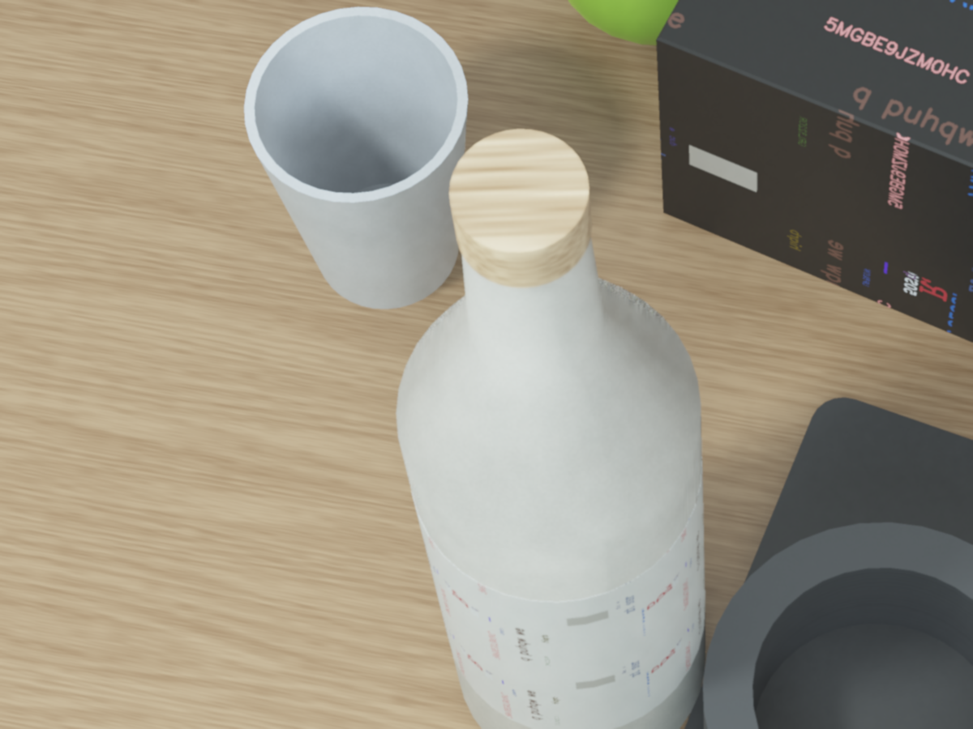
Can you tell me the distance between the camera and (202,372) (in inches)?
37.90

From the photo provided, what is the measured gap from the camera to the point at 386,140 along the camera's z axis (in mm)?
961

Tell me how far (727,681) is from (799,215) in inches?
6.24

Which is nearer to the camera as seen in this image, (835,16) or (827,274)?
(835,16)

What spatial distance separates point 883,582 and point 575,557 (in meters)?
0.173

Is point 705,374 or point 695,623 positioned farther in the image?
point 705,374

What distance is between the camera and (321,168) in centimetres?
95.9

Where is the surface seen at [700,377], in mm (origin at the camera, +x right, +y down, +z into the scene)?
(68, 4, 949)

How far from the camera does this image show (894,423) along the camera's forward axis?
93.6cm

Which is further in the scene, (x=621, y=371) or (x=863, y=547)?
(x=863, y=547)

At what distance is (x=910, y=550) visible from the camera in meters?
0.867

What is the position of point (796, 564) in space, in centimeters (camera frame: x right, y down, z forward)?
(9.0, 5.8, 86.8)

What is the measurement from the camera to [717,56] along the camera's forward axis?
87.0 centimetres

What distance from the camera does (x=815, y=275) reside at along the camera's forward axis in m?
0.960

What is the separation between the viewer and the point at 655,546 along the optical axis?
75.2 centimetres

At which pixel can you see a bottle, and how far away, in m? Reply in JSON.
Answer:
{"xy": [555, 463], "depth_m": 0.708}

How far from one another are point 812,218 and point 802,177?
2.3 cm

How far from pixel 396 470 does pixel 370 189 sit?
0.099 meters
